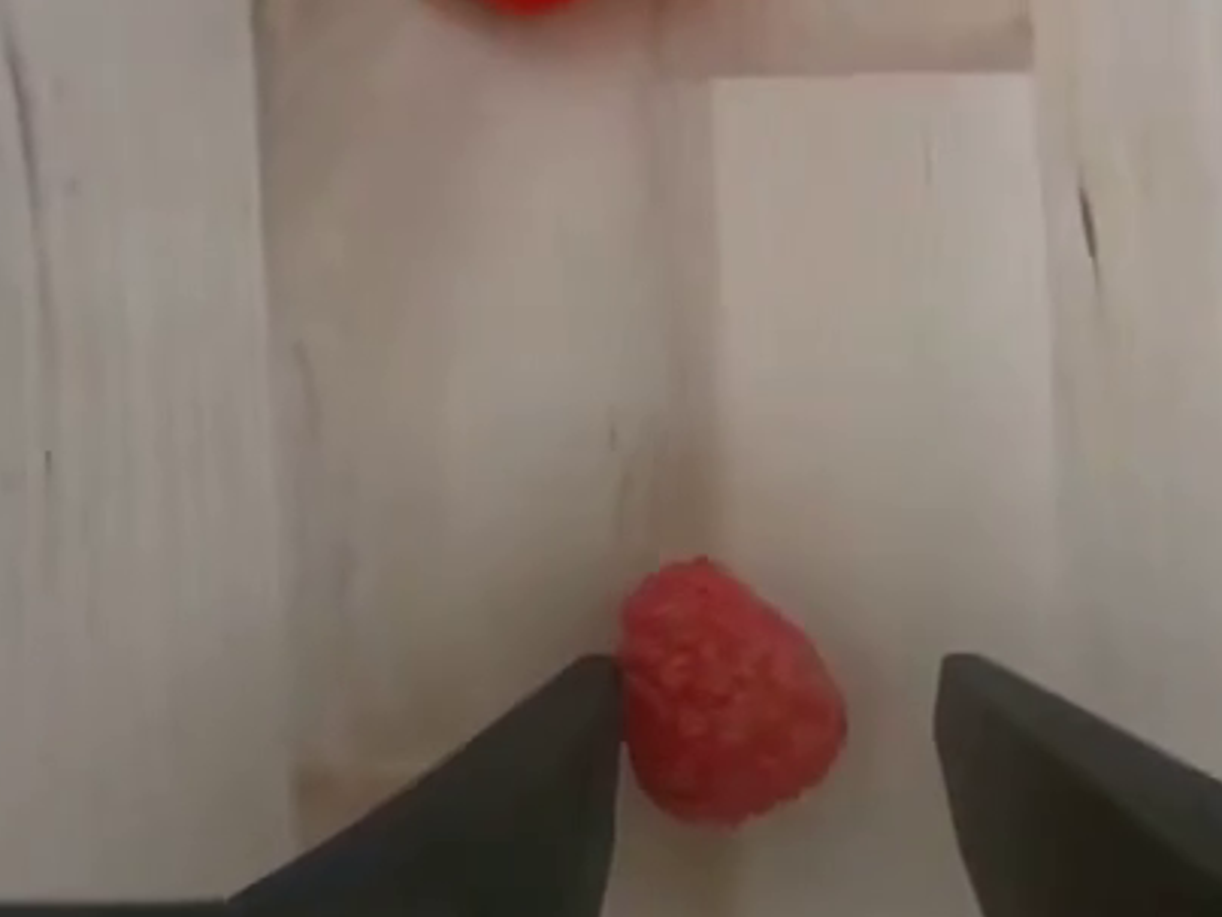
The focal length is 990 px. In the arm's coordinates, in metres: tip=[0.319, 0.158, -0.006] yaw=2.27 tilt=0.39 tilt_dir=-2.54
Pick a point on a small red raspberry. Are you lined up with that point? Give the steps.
Small red raspberry: pixel (730, 694)
Where the gripper would land: (798, 684)
Error right in the image ≈ -0.009 m
Error up in the image ≈ 0.001 m
Image right, in the arm's axes = (cos(yaw), sin(yaw)) = (cos(2.27), sin(2.27)) = (-0.644, 0.765)
Image up, in the arm's axes = (-sin(yaw), cos(yaw)) = (-0.765, -0.644)
Move = error right × image right + error up × image up = -0.009 × (-0.644, 0.765) + 0.001 × (-0.765, -0.644) = (0.005, -0.008) m
Target = tip + move = (0.319, 0.158) + (0.005, -0.008) = (0.324, 0.150) m
Distance to move = √(0.005² + (-0.008)²) = 0.009 m
Lined up (within 0.02 m)? 0.009 < 0.02, so yes
